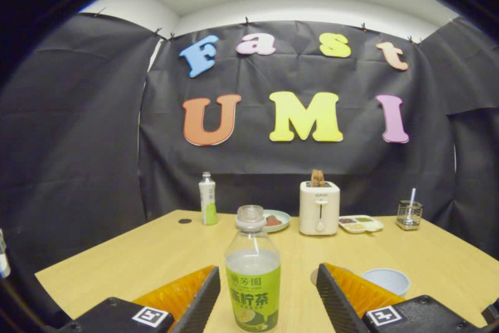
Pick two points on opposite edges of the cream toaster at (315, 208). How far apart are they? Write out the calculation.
Real span ≈ 11.9 cm
Endpoints: (300, 208), (339, 208)
Span in the image = 339 - 300 = 39 px
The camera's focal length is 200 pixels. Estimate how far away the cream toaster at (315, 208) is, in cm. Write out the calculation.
Depth = focal length * real span / span in the image = 200 * 11.9 / 39 = 61.0 cm
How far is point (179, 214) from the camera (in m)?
0.854
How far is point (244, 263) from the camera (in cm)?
17.3
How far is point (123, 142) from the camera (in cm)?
77.0
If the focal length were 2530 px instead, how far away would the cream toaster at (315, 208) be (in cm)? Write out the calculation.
Depth = focal length * real span / span in the image = 2530 * 11.9 / 39 = 772.0 cm
